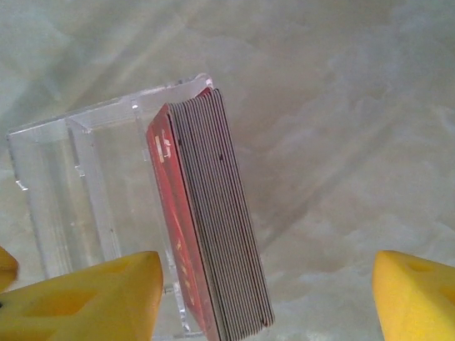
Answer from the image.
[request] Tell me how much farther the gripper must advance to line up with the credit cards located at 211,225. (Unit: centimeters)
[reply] The axial distance from the jaws to the credit cards located at 211,225 is 1.8 centimeters.
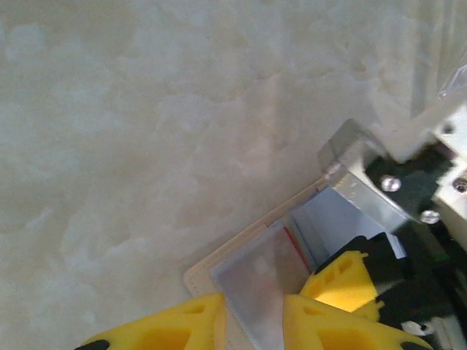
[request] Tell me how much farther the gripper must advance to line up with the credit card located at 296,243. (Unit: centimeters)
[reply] The axial distance from the jaws to the credit card located at 296,243 is 9.9 centimeters.
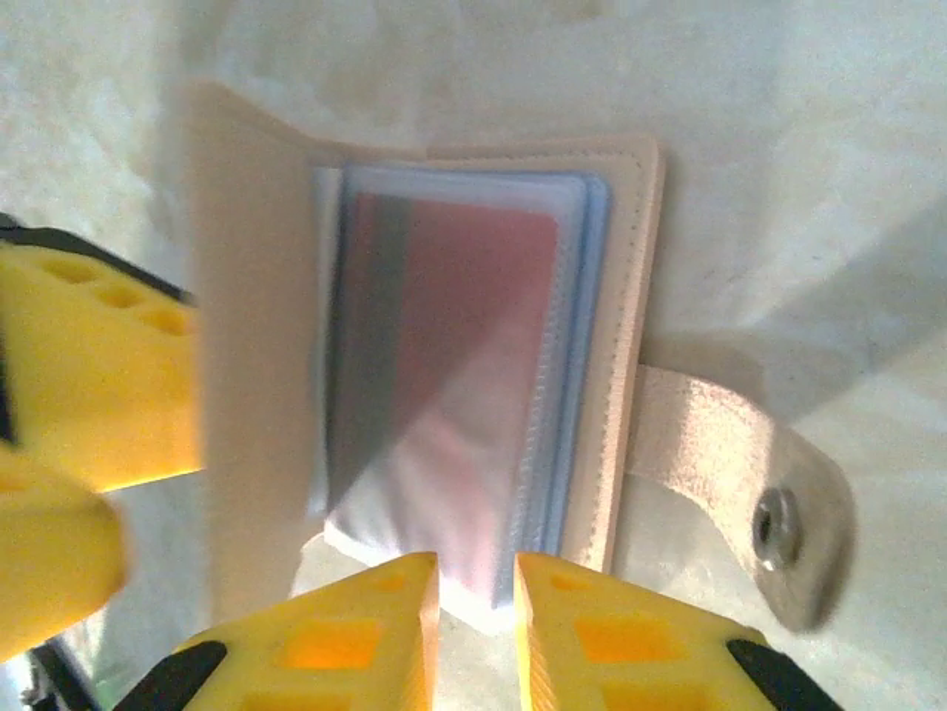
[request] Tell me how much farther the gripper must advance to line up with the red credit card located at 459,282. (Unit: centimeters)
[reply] The axial distance from the jaws to the red credit card located at 459,282 is 4.9 centimeters.
